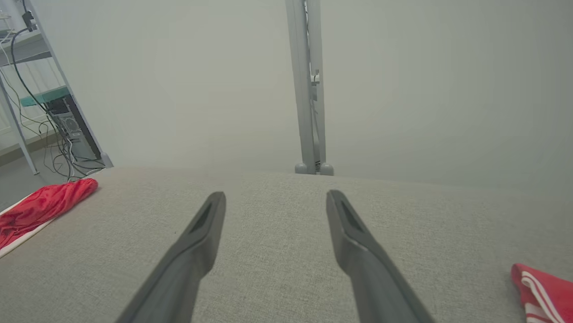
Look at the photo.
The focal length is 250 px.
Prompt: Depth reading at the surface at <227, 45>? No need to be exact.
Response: About 670 millimetres.

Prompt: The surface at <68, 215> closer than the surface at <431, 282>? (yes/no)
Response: No.

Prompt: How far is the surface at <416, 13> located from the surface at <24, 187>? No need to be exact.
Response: About 2295 millimetres.

